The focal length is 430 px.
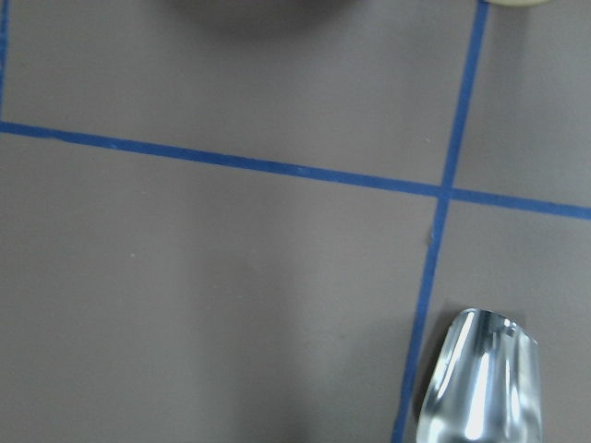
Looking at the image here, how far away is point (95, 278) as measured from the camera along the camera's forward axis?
1.259 ft

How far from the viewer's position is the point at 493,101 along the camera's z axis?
1.143ft

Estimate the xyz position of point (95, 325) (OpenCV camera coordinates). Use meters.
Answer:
(-0.183, 0.096, 0.388)

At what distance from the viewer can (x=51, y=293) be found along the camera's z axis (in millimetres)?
388

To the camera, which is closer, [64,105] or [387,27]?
[387,27]

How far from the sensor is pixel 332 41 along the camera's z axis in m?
0.352

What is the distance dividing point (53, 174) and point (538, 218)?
1.376 feet

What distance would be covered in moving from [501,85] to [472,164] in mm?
68

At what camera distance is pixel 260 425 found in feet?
1.267

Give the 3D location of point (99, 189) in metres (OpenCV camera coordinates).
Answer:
(-0.174, -0.027, 0.377)

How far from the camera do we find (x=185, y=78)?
363 millimetres

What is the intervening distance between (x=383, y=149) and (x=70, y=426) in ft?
1.257

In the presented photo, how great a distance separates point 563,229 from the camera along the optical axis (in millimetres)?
354

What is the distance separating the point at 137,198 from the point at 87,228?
5.4 cm

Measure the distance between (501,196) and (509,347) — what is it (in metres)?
0.125

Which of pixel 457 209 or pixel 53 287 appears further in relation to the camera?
pixel 53 287

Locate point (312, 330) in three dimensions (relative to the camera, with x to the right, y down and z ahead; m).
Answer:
(0.014, 0.098, 0.375)

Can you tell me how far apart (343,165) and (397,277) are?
10.6cm

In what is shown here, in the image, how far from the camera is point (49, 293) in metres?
0.388

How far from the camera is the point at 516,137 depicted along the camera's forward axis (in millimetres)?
350
